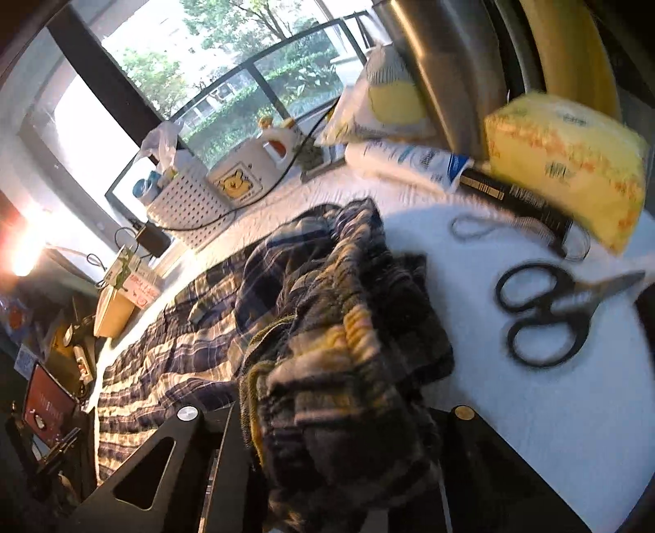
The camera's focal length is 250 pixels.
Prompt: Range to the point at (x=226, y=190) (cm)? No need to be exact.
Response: 33 cm from the camera.

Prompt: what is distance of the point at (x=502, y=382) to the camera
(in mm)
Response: It's about 89 mm away.

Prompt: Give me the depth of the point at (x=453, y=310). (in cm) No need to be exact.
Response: 12 cm from the camera.

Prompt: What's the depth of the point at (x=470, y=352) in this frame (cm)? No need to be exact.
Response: I'd estimate 11 cm.

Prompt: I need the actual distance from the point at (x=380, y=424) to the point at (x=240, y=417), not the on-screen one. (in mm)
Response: It comes to 48 mm.

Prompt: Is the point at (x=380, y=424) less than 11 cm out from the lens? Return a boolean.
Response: True

